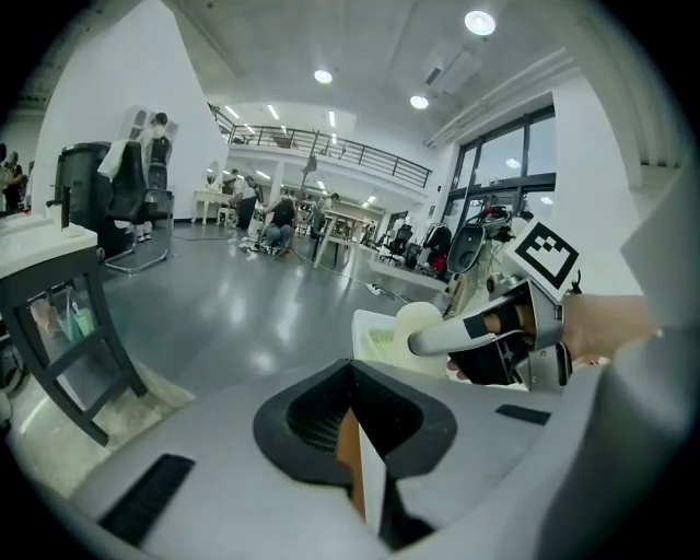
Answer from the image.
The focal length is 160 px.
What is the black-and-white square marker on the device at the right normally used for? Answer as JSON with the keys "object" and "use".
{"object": "black-and-white square marker", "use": "letting a camera identify and track the position of the thing it is attached to"}
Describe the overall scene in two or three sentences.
A wide-angle, fisheye view shows a large indoor space with white walls, a shiny grey floor and a railed upper level at the back. Several people are standing or sitting around furniture in the distance. In the foreground are grey and black gripper parts, with a second device bearing a black-and-white square marker on the right.
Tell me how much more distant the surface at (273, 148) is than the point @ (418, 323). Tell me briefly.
About 4.34 m further away.
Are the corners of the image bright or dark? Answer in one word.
Dark
